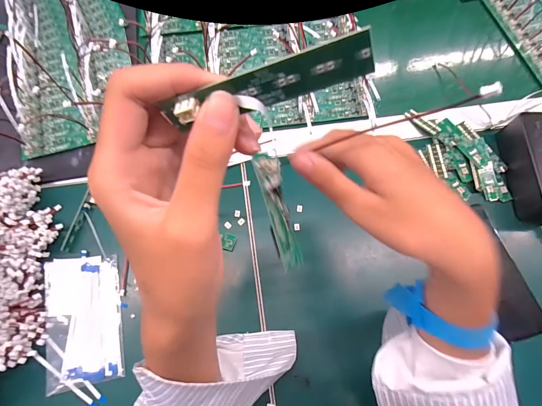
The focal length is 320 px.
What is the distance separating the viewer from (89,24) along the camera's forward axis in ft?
1.663

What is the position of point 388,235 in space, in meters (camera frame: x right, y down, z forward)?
(0.069, 0.019, 0.189)

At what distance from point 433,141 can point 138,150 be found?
41.2 cm

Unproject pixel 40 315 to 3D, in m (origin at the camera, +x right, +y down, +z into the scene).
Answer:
(-0.263, 0.128, 0.355)

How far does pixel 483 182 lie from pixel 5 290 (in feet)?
1.895

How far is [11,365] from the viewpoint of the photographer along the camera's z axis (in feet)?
1.090

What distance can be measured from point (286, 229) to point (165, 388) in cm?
12.5

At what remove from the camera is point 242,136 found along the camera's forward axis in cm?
13.7

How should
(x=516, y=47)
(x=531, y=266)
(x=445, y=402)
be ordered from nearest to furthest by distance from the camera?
(x=445, y=402) < (x=531, y=266) < (x=516, y=47)

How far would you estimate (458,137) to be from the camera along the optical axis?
42.6 cm

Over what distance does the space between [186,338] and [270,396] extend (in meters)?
0.219

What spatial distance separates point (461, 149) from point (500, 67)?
0.675ft

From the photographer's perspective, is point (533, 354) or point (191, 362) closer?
point (191, 362)

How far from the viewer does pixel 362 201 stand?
0.192m

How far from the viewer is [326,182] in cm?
19.9

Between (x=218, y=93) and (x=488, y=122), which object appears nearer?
(x=218, y=93)

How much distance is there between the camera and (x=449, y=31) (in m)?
0.597

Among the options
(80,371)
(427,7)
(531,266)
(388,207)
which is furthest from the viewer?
(427,7)

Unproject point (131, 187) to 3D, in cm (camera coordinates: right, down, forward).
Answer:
(-5.8, -0.6, 13.0)

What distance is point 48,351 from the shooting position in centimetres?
34.5

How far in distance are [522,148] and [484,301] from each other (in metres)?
0.292

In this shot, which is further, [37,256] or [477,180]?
[477,180]

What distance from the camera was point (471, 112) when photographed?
1.464 ft
